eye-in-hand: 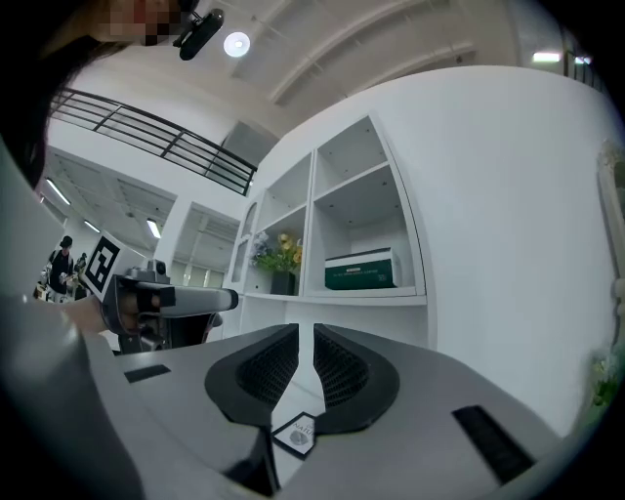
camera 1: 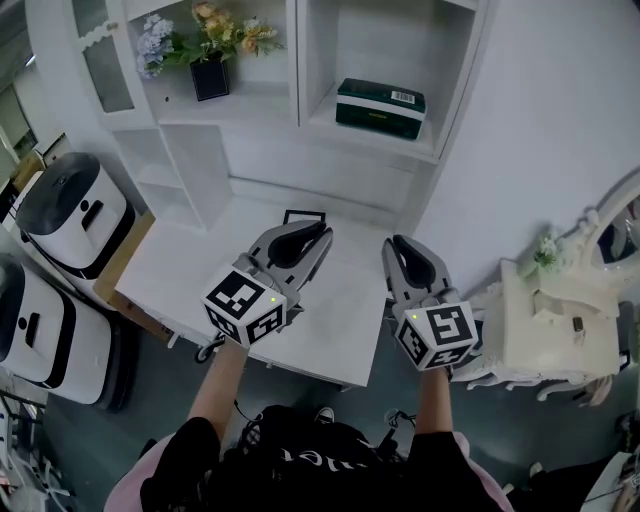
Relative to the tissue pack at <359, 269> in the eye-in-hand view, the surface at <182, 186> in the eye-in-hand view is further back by 128 cm.
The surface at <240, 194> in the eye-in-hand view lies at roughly 219 cm from the camera.
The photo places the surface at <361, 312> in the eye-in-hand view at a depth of 49 cm.
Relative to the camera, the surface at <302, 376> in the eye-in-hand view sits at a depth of 57 cm.
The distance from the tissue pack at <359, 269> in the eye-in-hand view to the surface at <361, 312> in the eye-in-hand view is 29 cm.
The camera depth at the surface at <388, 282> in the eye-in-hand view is 25 cm.
